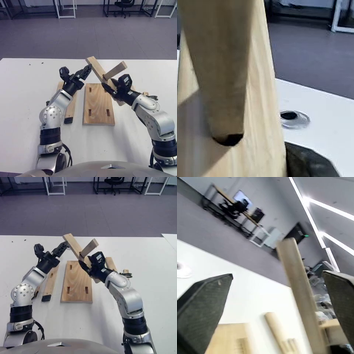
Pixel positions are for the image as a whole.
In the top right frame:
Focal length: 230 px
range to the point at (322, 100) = 413 mm
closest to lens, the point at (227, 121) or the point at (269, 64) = The point at (227, 121)
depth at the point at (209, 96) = 61 mm
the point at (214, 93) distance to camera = 60 mm
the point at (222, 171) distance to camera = 76 mm
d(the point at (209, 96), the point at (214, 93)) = 2 mm
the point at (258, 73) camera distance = 108 mm
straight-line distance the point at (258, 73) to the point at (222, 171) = 49 mm
